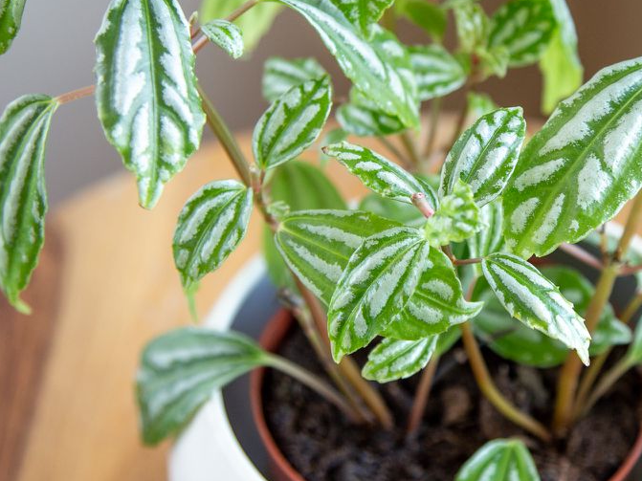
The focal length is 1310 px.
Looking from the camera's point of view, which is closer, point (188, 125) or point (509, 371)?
point (188, 125)

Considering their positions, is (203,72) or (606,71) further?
(203,72)

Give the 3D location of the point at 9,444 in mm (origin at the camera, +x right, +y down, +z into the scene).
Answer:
(-181, 119, 792)

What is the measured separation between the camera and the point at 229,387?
628 mm

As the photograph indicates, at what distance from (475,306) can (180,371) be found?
24 cm

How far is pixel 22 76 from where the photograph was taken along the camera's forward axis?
1.28m

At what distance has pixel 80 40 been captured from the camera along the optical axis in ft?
4.16

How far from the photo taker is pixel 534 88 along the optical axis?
5.17 ft

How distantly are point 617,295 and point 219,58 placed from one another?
762mm

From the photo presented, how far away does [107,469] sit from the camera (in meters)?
0.77

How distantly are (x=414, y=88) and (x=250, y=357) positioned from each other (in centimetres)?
17

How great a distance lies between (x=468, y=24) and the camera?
54cm

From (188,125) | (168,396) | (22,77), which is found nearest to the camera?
(188,125)

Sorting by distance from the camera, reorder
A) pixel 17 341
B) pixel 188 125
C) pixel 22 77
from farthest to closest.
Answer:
pixel 22 77, pixel 17 341, pixel 188 125

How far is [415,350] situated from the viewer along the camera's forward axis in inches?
17.8

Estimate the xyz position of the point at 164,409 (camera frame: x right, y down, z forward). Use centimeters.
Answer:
(-7, 8, 61)

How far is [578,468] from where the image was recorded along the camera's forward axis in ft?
1.90

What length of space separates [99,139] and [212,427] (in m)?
0.81

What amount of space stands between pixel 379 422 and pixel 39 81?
0.78 meters

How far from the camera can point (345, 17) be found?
0.44 meters

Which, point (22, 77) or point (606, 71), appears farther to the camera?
point (22, 77)

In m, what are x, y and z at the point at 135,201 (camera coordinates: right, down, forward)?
(-0.13, -0.03, 0.93)

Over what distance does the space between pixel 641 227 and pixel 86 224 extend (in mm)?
380
